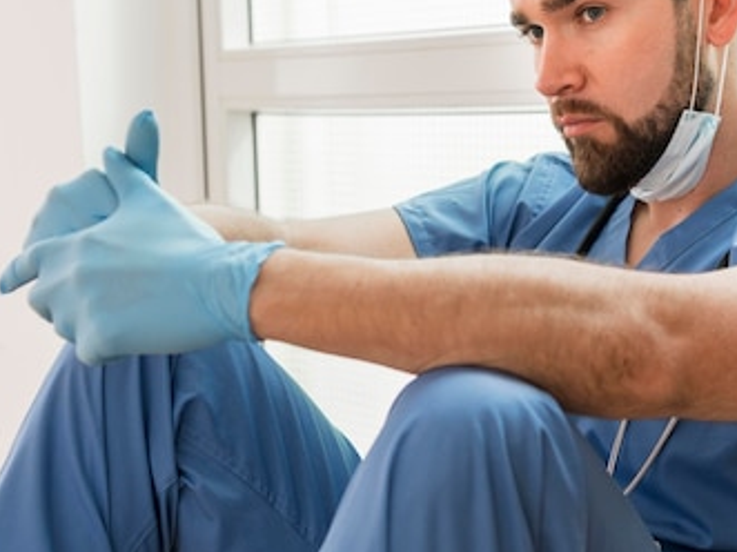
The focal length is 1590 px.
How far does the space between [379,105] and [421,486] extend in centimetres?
122

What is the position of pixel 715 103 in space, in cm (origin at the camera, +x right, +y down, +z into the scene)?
(30, -15, 137)

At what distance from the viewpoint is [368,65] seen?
2210mm

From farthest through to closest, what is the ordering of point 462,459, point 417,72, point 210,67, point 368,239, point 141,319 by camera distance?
point 210,67 > point 417,72 > point 368,239 > point 141,319 > point 462,459

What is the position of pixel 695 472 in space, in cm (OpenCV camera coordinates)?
(26, 16, 127)

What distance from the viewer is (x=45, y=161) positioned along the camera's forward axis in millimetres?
2612

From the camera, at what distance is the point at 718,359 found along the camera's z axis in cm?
111

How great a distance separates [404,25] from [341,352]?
1.09 metres

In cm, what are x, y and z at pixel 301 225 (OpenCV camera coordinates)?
(-7, -5, 166)

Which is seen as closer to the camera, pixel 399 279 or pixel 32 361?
pixel 399 279

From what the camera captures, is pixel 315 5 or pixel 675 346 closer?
pixel 675 346

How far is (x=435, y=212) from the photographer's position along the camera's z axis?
167cm

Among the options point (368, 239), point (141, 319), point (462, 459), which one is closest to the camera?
point (462, 459)

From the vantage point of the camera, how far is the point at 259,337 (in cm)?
124

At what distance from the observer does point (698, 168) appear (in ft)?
4.51

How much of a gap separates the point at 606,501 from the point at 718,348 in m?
0.14

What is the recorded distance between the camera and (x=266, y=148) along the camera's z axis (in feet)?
8.38

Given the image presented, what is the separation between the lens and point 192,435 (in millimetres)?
1327

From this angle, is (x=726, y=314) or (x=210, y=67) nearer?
(x=726, y=314)

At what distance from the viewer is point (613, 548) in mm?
1074

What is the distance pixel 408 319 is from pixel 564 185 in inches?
19.7

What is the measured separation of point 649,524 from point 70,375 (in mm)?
499

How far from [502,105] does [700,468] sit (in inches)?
31.2
